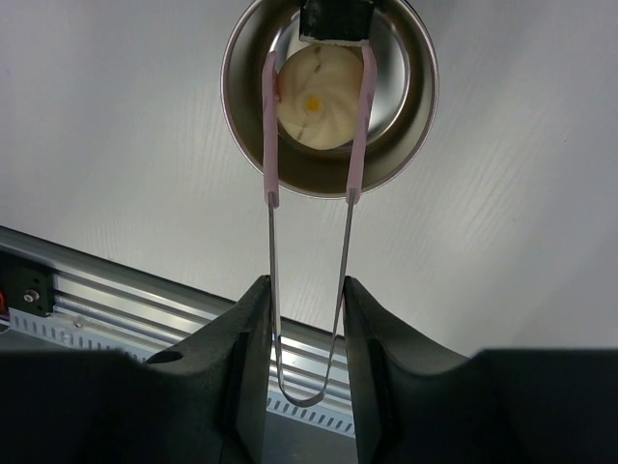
The image puts the spot at pixel [289, 437] at a depth of 48 cm.
In terms of distance to the camera, between the spot at pixel [39, 276] and the spot at pixel [380, 68] the larger belongs to the spot at pixel [39, 276].
From the viewpoint of this photo, the spot at pixel [185, 22] is 25 cm away.
The camera is separated from the spot at pixel [435, 355] by 7 cm.
Going straight from the spot at pixel [289, 437] to the spot at pixel [392, 203] covers 35 cm.
In camera coordinates, the spot at pixel [331, 230] has a depth of 32 cm.
